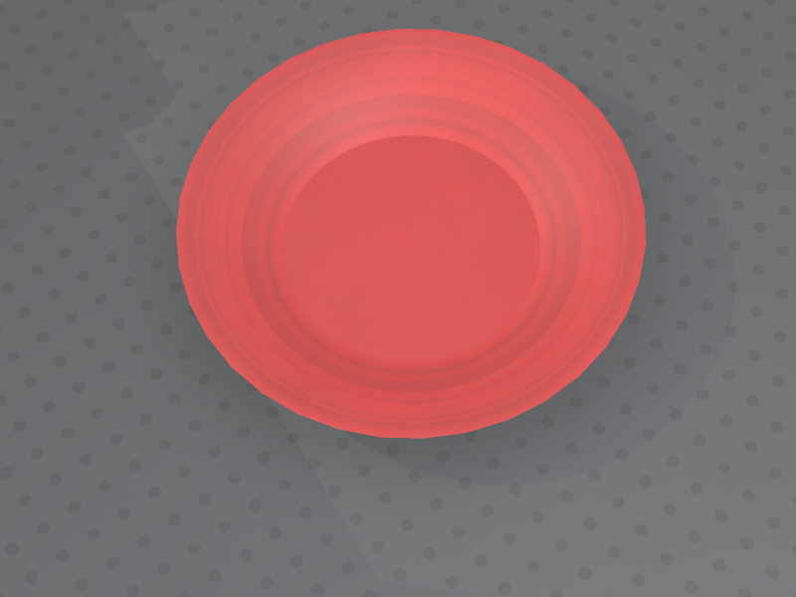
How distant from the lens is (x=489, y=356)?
23.26 inches

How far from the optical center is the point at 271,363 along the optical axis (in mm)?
579

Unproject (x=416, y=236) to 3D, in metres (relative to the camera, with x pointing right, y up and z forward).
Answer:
(0.007, 0.025, 0.619)

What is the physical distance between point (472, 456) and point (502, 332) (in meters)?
0.05

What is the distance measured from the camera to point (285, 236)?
0.62 meters

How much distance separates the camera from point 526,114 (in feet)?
2.07

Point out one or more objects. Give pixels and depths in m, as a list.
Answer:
- plate (411,233): 0.619 m

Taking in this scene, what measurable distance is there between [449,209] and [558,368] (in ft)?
0.29

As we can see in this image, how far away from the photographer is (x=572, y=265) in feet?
1.98

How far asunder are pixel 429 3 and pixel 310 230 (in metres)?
0.12

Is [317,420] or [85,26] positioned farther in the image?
[85,26]

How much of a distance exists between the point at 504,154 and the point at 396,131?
1.79 inches

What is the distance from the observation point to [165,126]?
0.65 m

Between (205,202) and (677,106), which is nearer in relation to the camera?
(205,202)

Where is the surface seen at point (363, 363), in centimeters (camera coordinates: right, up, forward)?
(-1.3, -2.5, 59.2)

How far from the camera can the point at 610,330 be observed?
577mm

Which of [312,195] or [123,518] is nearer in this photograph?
[123,518]

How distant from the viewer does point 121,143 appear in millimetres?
645
